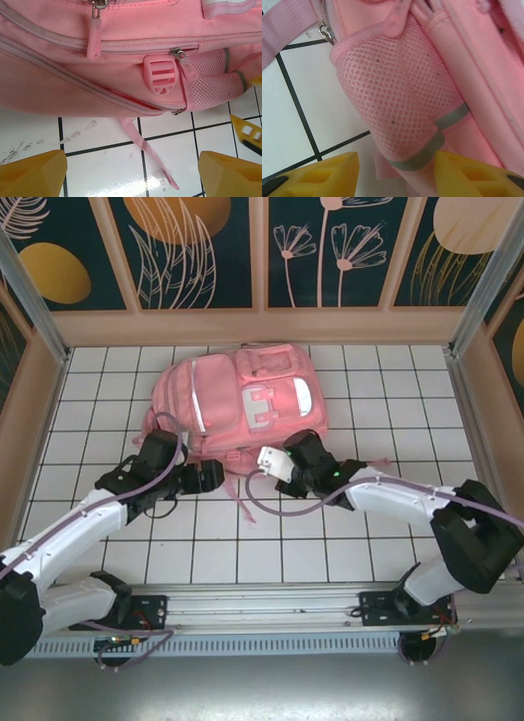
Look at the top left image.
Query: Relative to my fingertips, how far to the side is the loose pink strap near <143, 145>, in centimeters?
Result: 1.6 cm right
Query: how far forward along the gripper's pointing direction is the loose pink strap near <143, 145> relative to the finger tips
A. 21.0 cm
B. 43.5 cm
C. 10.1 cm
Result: C.
